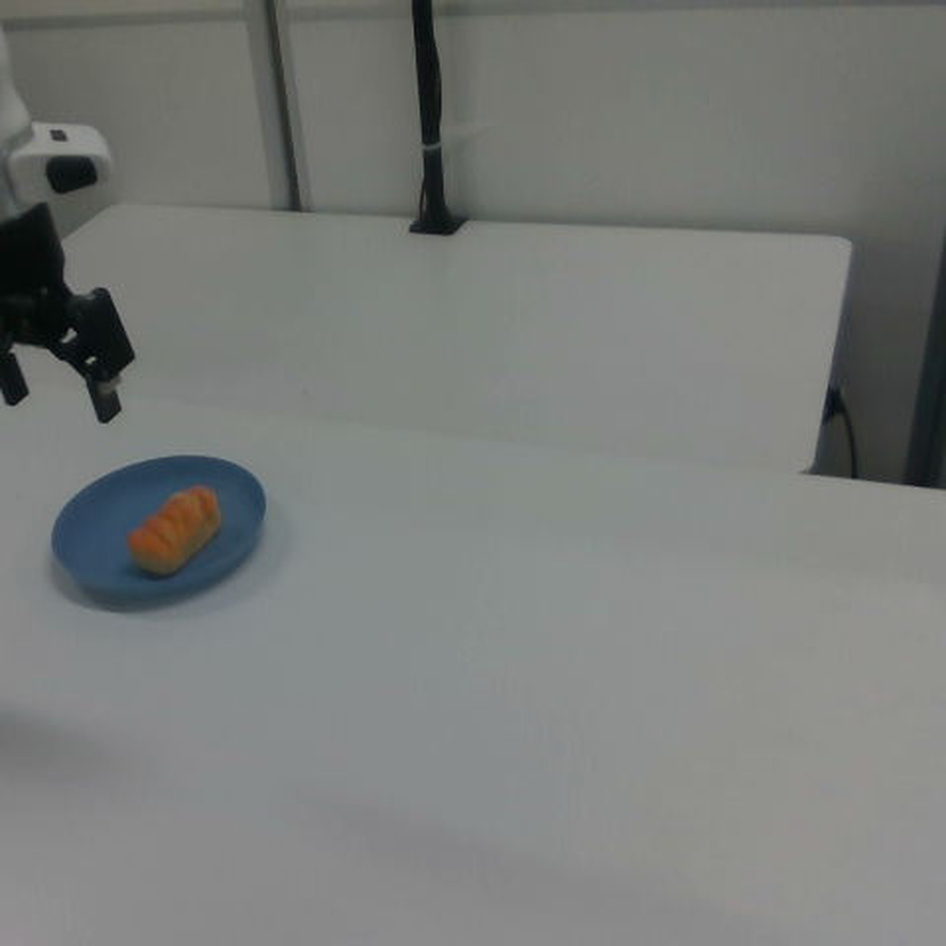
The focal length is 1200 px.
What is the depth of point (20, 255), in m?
0.803
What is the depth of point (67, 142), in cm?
78.9
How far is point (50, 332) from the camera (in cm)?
84.5
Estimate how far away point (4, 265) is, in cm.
80.3
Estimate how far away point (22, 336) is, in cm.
86.5
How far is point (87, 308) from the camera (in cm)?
81.7
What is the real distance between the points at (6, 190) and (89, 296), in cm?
9.1
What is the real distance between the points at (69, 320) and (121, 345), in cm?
4.3
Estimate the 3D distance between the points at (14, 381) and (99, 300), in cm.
13.6
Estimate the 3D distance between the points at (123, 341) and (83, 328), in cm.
3.3
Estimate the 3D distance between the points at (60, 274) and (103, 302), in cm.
3.7
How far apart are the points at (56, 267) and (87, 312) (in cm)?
4.2
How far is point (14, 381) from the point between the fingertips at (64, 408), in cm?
4.8
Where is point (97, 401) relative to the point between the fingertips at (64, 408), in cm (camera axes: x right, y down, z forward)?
3.3, -0.3, -4.3
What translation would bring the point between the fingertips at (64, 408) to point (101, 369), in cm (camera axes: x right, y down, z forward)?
4.1, -2.4, -6.9
